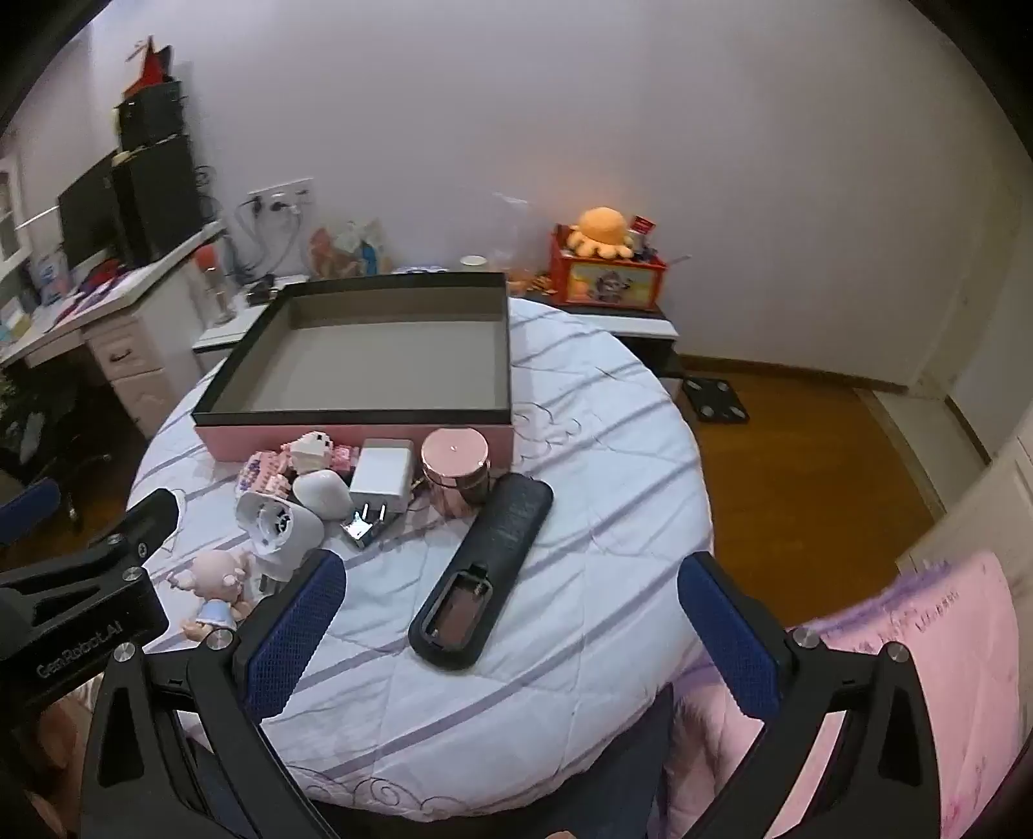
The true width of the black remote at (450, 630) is 4 cm.
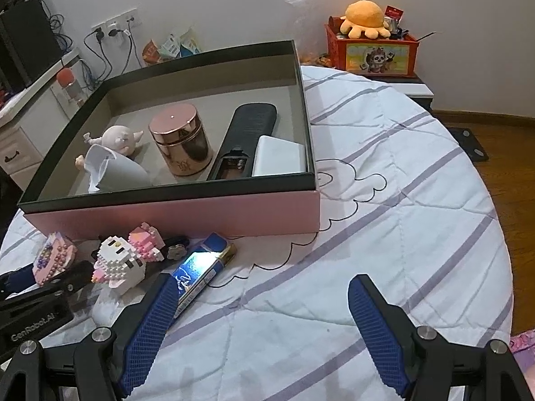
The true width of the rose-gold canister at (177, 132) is 4 cm.
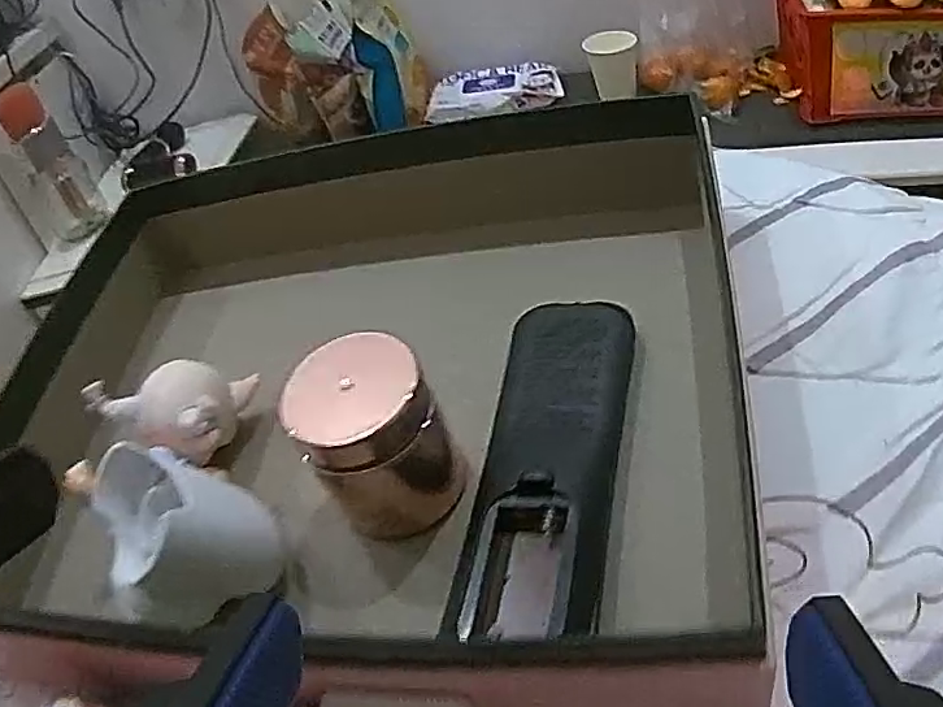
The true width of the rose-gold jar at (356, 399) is 4 cm.
